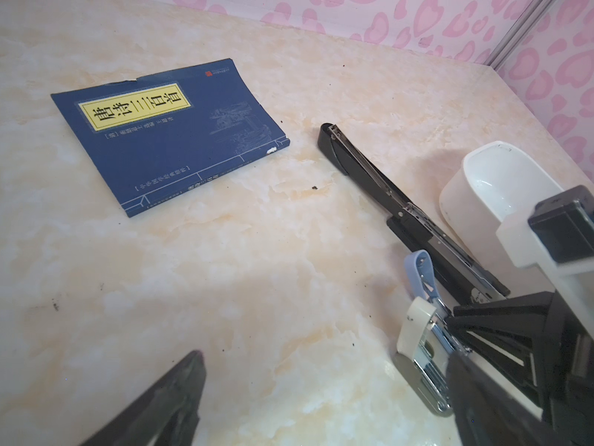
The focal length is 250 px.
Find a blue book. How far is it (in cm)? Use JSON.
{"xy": [167, 129], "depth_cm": 25.8}
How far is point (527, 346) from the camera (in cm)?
17.6
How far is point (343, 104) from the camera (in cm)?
39.8
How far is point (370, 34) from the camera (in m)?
0.561
